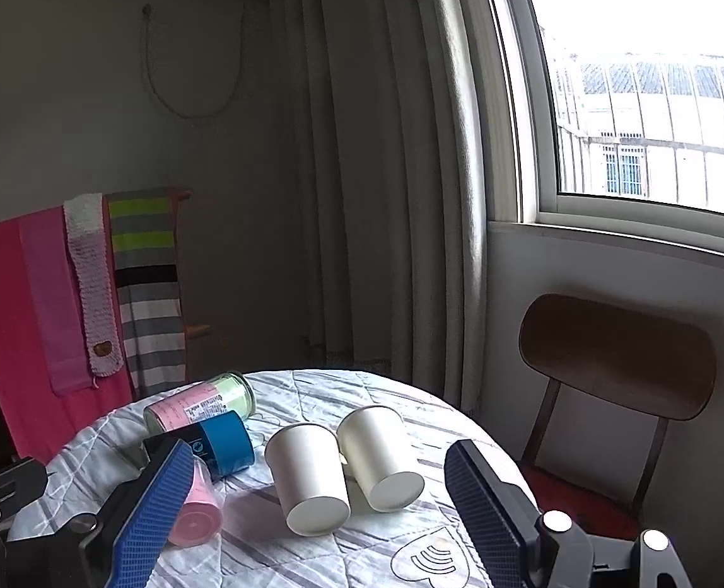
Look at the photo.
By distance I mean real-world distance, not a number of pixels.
Between the point at <607, 475> and the point at <269, 145>, the distance is 65 inches.
The distance from the camera to the point at <555, 121> is 34 inches.
The depth of the point at <607, 475> is 27 inches.
Looking through the camera, the point at <194, 140> is about 53 inches away.
The point at <403, 375> appears at a camera distance of 44 inches.
For the point at <490, 544> versus the point at <269, 145>, closer to the camera is the point at <490, 544>.
The camera sees the point at <396, 138> at a depth of 38 inches.
